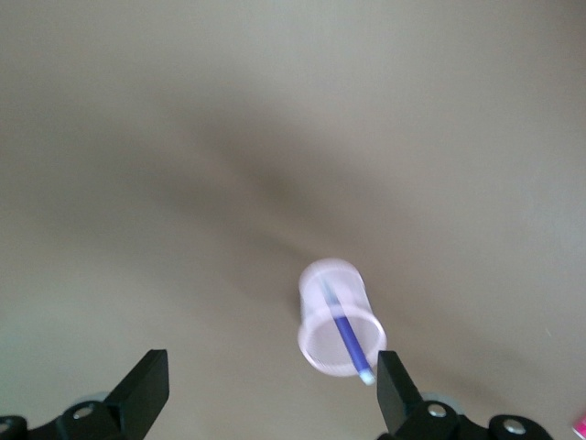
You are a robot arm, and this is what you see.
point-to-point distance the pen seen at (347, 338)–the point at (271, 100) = 10.8 inches
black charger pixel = Can't see any black charger
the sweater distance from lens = No sweater in view
